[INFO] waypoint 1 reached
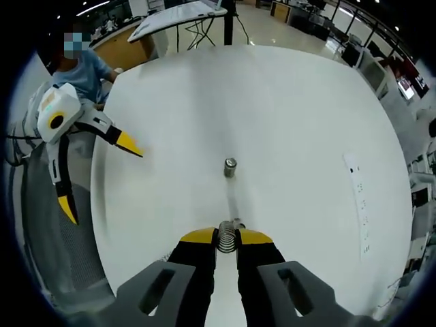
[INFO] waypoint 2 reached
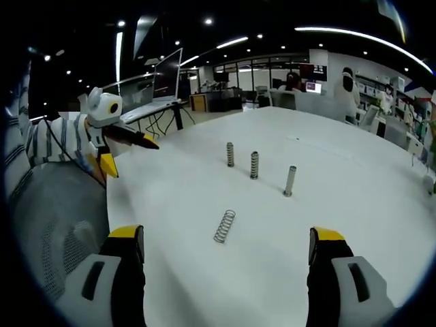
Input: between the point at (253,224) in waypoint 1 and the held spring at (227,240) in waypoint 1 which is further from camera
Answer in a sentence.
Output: My answer is the point at (253,224) in waypoint 1.
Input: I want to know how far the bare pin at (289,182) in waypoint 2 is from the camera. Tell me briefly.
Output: Roughly 229 mm.
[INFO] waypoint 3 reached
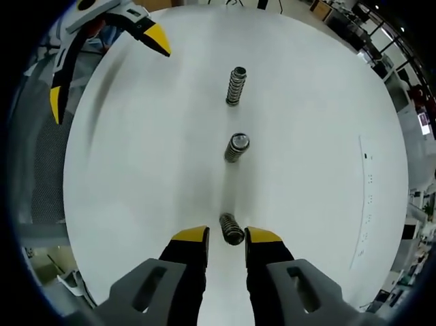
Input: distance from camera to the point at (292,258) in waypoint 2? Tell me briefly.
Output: Approximately 143 mm.
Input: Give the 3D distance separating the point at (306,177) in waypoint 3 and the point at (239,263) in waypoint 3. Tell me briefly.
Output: Close to 139 mm.
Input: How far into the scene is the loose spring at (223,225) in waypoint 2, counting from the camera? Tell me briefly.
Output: 205 mm, roughly.
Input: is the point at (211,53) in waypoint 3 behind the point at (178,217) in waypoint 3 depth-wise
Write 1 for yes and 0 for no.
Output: 1
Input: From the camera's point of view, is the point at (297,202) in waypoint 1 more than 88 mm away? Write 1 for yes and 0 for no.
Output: 1
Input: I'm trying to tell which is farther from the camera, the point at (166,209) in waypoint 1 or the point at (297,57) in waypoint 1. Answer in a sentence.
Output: It's the point at (297,57) in waypoint 1.
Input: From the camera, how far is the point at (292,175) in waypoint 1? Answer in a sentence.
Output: Its depth is about 229 mm.
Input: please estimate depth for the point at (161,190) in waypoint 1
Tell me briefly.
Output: Maybe 218 mm.
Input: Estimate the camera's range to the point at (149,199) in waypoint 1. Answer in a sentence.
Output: It's roughly 213 mm from the lens.
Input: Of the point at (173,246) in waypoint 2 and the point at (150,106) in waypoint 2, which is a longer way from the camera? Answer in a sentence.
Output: The point at (150,106) in waypoint 2 lies farther out.
